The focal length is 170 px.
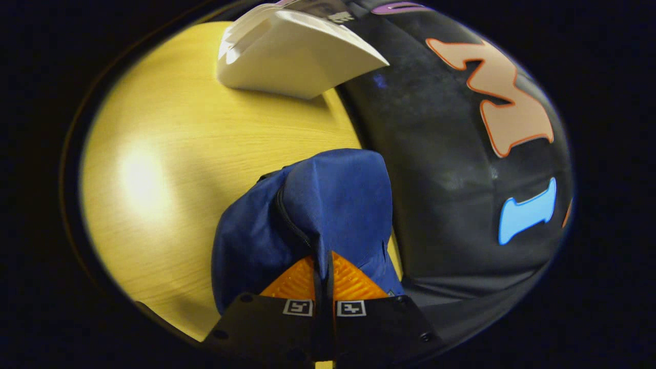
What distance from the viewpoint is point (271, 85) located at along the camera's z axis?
219 millimetres

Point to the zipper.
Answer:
(292,220)

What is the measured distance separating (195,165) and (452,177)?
489mm

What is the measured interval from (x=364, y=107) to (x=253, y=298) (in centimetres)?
52.8

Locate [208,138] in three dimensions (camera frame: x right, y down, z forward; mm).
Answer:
(-141, -68, 148)

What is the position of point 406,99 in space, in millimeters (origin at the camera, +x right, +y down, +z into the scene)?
(210, -274, 343)

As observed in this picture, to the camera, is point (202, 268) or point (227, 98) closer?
point (202, 268)

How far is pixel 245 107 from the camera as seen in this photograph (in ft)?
0.640

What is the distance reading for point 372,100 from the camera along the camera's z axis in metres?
0.405

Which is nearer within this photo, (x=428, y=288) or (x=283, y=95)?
(x=283, y=95)

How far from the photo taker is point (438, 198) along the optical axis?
0.357 m

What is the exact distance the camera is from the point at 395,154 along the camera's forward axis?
422 millimetres

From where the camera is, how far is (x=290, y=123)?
0.263 metres

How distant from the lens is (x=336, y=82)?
0.271 meters

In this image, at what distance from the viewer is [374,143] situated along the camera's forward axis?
457mm

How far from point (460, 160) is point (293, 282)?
1.401 feet

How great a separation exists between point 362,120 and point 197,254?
0.521 m

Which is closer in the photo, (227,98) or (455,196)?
(227,98)
